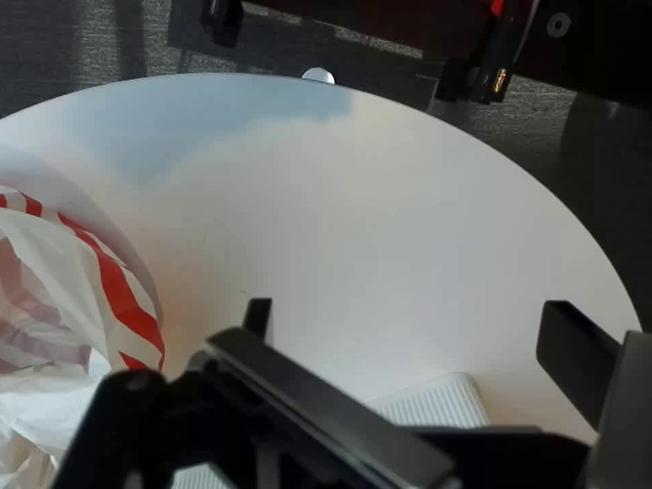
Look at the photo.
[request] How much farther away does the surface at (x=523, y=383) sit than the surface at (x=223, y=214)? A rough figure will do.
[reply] roughly 10 cm
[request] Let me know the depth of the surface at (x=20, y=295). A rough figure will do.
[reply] roughly 48 cm
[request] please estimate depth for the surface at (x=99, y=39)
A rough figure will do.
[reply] roughly 125 cm
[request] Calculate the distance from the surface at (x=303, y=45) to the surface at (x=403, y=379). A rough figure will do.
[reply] roughly 100 cm
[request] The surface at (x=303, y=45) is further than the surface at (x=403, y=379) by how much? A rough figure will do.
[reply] roughly 73 cm
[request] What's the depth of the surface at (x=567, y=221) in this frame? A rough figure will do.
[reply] roughly 49 cm
